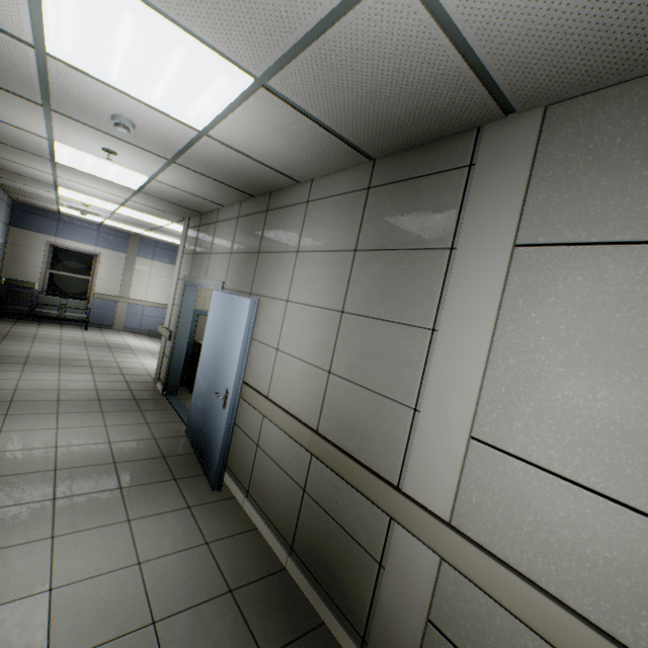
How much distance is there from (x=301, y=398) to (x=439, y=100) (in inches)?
89.1

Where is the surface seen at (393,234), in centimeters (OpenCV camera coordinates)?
(48, -62, 225)

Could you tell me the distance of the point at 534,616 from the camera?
1.33m

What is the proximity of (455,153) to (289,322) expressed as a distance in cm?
189

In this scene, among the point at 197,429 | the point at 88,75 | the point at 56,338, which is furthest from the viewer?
the point at 56,338

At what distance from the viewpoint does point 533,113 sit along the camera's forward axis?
163cm

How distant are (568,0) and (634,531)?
1.89 metres

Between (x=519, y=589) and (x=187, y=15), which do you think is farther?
(x=187, y=15)

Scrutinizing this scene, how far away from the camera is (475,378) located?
5.47 ft

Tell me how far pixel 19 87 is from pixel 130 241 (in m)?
9.39

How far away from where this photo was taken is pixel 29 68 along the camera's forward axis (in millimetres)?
2213

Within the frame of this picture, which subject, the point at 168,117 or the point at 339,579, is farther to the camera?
the point at 168,117

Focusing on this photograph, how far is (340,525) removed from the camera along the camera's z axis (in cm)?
226

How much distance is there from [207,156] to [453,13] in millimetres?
2476

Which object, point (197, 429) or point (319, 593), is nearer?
point (319, 593)

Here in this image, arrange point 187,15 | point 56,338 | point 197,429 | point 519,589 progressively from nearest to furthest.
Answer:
point 519,589 → point 187,15 → point 197,429 → point 56,338

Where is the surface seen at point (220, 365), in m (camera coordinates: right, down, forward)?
(-1.20, 0.47, 3.74)

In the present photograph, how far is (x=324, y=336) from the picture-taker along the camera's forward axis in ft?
8.75

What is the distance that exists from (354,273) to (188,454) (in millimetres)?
3169

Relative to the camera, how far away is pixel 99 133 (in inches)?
120

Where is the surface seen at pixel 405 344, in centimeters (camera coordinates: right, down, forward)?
(52, 13, 205)

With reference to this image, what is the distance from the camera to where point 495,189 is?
172 centimetres

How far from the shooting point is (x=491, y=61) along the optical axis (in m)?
1.40
